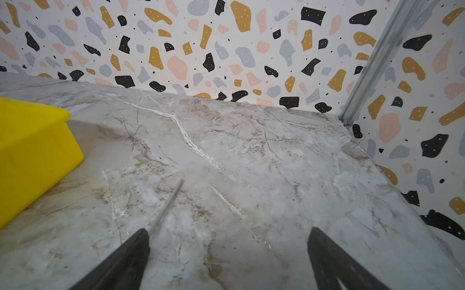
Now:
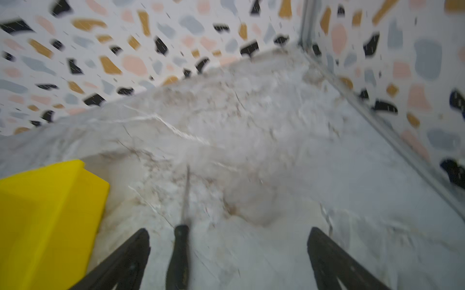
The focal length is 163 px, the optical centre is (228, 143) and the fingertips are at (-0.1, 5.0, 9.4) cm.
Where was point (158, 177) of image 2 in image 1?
[142, 177]
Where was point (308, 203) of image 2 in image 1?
out of view
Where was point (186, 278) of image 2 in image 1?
out of view
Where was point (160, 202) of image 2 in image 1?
[126, 208]
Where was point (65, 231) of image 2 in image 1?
out of view
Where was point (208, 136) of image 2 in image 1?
[219, 159]
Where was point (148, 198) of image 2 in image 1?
[114, 196]
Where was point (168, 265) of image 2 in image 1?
out of view
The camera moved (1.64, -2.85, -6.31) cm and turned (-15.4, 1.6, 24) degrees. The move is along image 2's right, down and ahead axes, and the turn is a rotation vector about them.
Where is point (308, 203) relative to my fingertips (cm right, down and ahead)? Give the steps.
Match in image 1: out of view, so can't triangulate
Estimated depth ≈ 23.7 cm
Right of the camera ≈ 11.5 cm
Down from the camera ≈ 8.2 cm
From the fingertips = (right, down, depth) - fingertips = (11.5, 8.2, 23.7) - (-0.1, 5.0, 9.4) = (11.6, 3.2, 14.3) cm
Would the fingertips close on that exact spot? no
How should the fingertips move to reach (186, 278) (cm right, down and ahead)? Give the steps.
Match in image 1: out of view, so can't triangulate
Estimated depth ≈ 20.3 cm
Right of the camera ≈ -5.3 cm
Down from the camera ≈ 15.8 cm
From the fingertips = (right, down, depth) - fingertips = (-5.3, 15.8, 20.3) - (-0.1, 5.0, 9.4) = (-5.2, 10.8, 10.9) cm
Would the fingertips close on that exact spot? no
